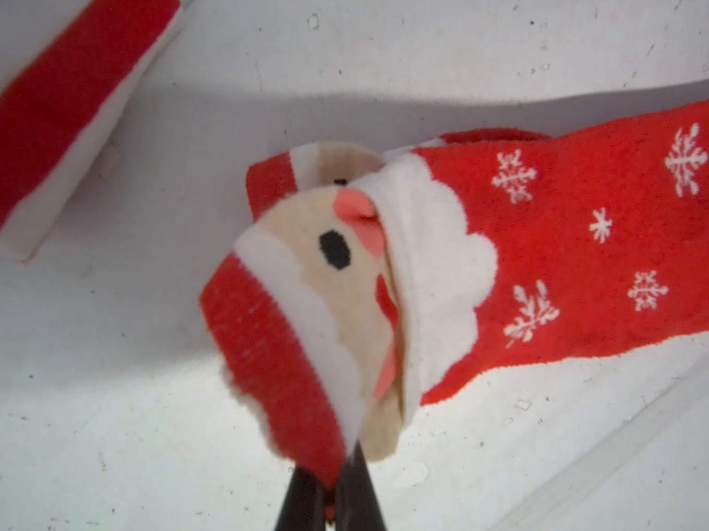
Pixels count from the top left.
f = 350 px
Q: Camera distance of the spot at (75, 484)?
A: 12.7 centimetres.
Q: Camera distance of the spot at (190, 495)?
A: 13.8 centimetres.
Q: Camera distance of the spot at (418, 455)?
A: 15.5 centimetres.
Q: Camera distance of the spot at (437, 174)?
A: 10.7 centimetres.
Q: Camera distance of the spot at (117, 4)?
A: 8.4 centimetres.
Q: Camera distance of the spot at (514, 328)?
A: 12.8 centimetres.
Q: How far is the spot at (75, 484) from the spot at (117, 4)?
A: Close to 15.1 centimetres.
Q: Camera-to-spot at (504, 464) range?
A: Somewhere near 16.6 centimetres.
